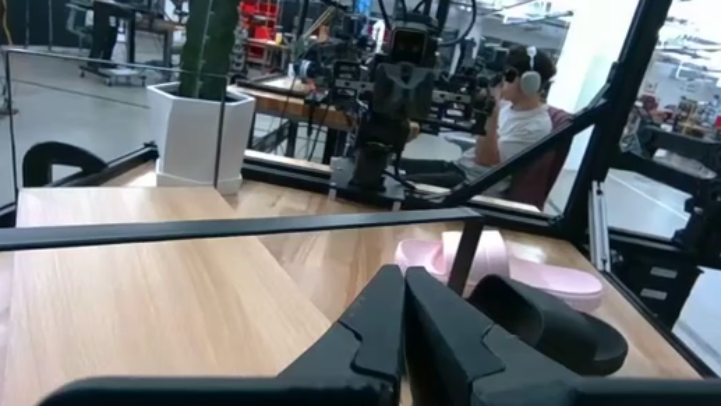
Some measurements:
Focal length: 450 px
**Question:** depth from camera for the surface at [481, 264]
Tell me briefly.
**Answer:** Seen from the camera, the surface at [481, 264] lies at a depth of 0.466 metres.

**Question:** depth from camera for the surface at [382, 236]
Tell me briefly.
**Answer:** Seen from the camera, the surface at [382, 236] lies at a depth of 0.650 metres.

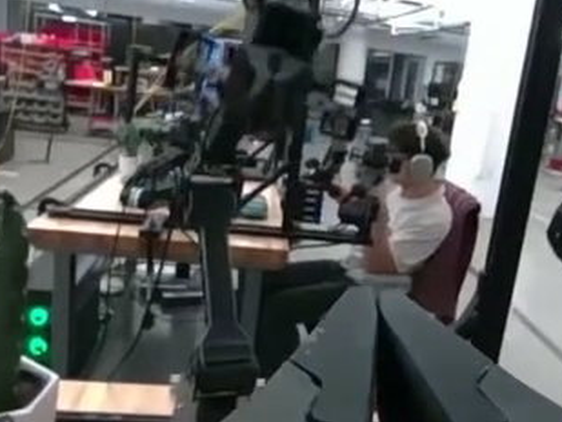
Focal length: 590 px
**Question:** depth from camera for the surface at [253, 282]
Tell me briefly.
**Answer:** Seen from the camera, the surface at [253, 282] lies at a depth of 2.126 metres.

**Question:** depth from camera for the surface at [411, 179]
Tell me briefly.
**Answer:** Seen from the camera, the surface at [411, 179] lies at a depth of 2.147 metres.

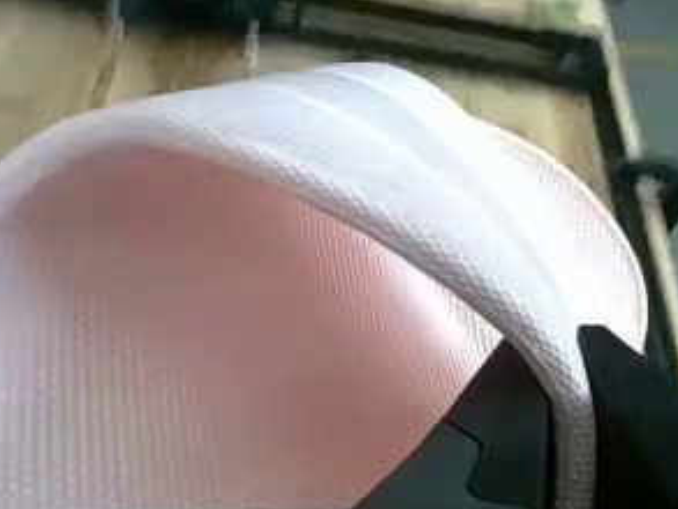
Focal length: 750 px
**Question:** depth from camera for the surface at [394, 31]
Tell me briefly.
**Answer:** Seen from the camera, the surface at [394, 31] lies at a depth of 0.687 metres.

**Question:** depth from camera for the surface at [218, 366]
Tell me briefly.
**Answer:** Seen from the camera, the surface at [218, 366] lies at a depth of 0.144 metres.

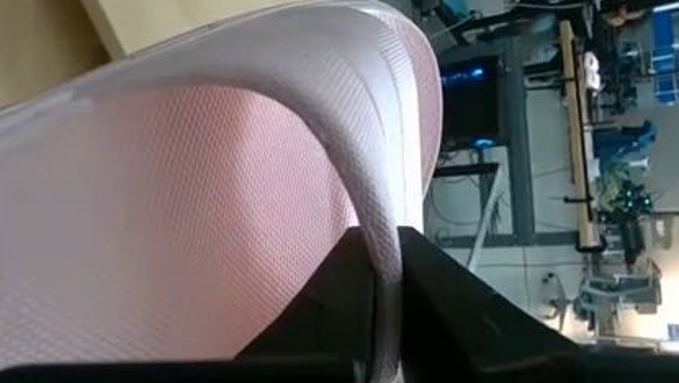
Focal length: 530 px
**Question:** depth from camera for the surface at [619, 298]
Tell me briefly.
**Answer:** Seen from the camera, the surface at [619, 298] lies at a depth of 4.411 metres.

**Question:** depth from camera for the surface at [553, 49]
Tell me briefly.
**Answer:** Seen from the camera, the surface at [553, 49] lies at a depth of 3.174 metres.

